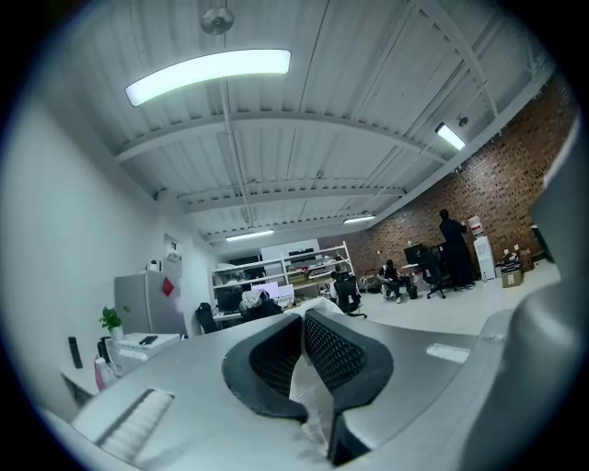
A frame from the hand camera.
larger camera distance pixel 403,177 or pixel 364,235:
pixel 364,235
pixel 204,215 depth value:
2.69 meters
distance from camera to pixel 260,215:
3.34 meters
depth to pixel 236,303:
2.91 meters
depth of pixel 384,182:
2.92 meters
pixel 252,265 camera distance:
3.49 meters
